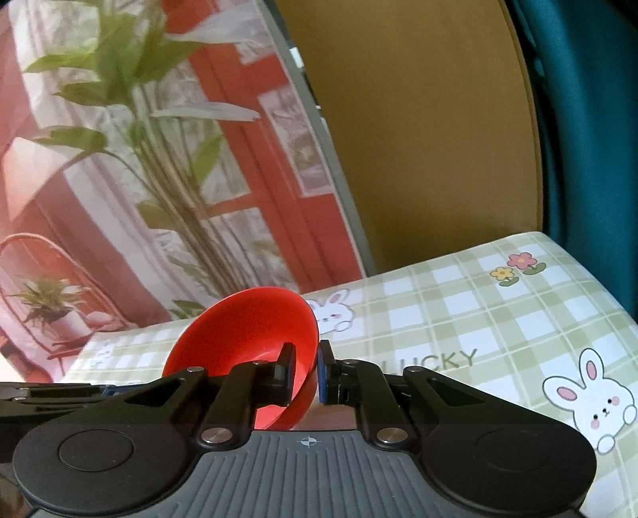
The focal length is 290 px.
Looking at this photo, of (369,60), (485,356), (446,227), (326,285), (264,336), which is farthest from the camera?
(326,285)

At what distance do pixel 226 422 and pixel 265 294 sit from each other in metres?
0.131

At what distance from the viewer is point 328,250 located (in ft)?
1.378

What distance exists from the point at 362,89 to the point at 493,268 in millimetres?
272

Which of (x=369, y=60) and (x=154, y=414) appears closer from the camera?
(x=154, y=414)

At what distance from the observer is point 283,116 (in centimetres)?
32.1

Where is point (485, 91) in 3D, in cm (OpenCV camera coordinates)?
(22.4, -23.5, 26.5)

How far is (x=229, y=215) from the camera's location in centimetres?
40.5

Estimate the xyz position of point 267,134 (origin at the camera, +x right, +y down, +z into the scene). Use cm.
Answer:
(-4.5, -18.0, 33.6)

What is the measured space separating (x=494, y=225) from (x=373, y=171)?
19.6 centimetres

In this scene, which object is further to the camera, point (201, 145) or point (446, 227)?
point (446, 227)

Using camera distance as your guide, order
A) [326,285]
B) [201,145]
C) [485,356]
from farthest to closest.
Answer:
[326,285]
[201,145]
[485,356]

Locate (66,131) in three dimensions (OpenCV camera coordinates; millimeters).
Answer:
(-371, -234, 312)

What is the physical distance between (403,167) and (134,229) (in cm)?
41.9

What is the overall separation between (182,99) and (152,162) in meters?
0.100

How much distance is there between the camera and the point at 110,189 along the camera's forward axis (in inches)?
15.01

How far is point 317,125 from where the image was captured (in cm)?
32.8

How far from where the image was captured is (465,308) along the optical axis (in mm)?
287

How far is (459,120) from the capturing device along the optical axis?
301 millimetres

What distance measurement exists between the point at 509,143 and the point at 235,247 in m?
0.418

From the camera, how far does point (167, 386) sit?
0.079 m

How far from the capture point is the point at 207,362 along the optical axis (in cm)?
19.4
